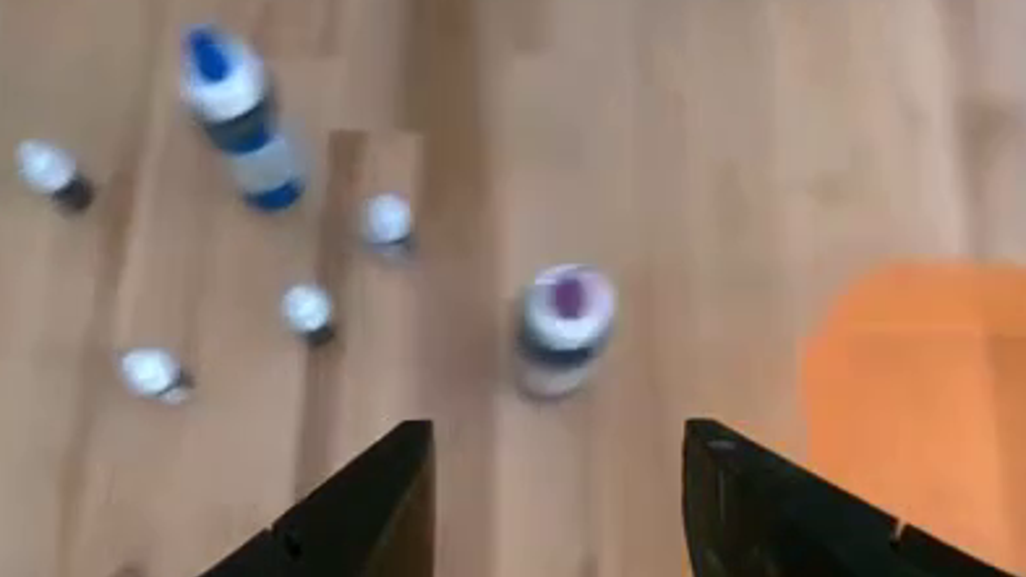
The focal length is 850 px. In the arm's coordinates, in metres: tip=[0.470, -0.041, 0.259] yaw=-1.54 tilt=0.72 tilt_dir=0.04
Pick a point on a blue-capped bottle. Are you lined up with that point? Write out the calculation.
Blue-capped bottle: at (225, 87)
Where the gripper would land if it went straight down: (517, 572)
Offset right in the picture: about -0.110 m
Offset up in the picture: about 0.164 m
Picture right, in the arm's axes = (cos(yaw), sin(yaw)) = (cos(-1.54), sin(-1.54)) = (0.031, -1.000)
Picture up, in the arm's axes = (-sin(yaw), cos(yaw)) = (1.000, 0.031)
Move = offset right * picture right + offset up * picture up = -0.110 * (0.031, -1.000) + 0.164 * (1.000, 0.031) = (0.161, 0.115) m
New position = tip + move = (0.470, -0.041) + (0.161, 0.115) = (0.631, 0.074) m
Distance to move = sqrt(0.161^2 + 0.115^2) = 0.198 m
Lined up (within 0.02 m)? 0.198 >= 0.02, so no
